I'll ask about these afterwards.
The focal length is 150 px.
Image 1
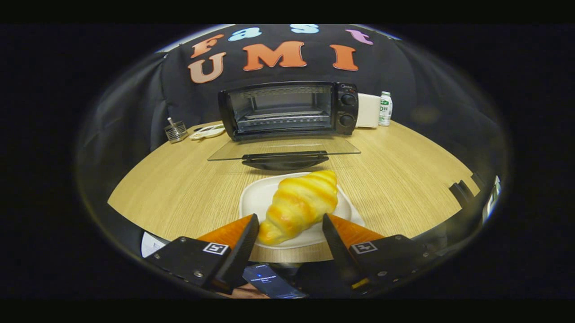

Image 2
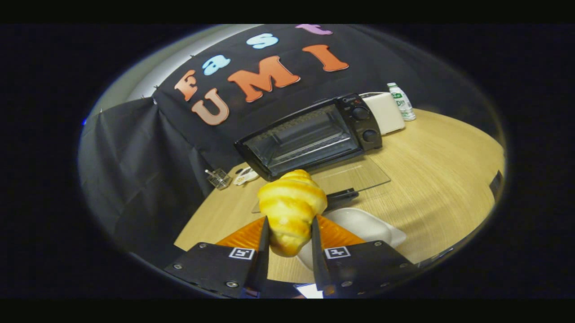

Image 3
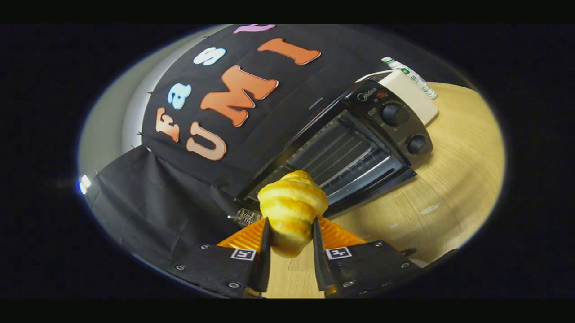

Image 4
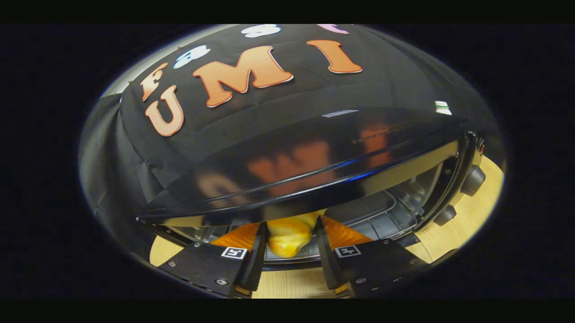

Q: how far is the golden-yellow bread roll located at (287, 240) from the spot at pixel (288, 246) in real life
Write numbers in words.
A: Seven millimetres
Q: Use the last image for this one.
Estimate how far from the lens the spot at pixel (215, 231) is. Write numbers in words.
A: One hundred seventy-four millimetres
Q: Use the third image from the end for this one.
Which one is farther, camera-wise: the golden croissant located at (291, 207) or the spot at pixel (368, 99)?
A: The spot at pixel (368, 99)
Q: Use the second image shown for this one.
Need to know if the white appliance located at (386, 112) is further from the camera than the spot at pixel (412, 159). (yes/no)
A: Yes
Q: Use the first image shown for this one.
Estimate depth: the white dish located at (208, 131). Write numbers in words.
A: Five hundred forty millimetres
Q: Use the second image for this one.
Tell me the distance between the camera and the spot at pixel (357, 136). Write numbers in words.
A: Three hundred four millimetres
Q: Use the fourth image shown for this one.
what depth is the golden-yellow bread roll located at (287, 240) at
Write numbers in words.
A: One hundred ten millimetres
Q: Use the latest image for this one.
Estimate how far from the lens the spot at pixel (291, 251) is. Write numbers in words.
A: One hundred eight millimetres
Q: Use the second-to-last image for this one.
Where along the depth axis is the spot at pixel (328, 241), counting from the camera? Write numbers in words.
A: Eighty-six millimetres
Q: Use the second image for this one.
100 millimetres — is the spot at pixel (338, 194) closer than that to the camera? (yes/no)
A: No
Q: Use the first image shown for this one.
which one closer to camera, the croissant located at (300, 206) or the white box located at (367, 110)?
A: The croissant
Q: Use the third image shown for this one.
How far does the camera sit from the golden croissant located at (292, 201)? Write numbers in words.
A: One hundred twenty-nine millimetres
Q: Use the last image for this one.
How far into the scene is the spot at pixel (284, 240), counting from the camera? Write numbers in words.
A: One hundred ten millimetres
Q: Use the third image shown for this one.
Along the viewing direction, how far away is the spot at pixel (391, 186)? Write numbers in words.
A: One hundred eighty-eight millimetres
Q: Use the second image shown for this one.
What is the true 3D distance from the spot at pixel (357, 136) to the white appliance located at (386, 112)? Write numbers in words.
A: One hundred fifty-five millimetres
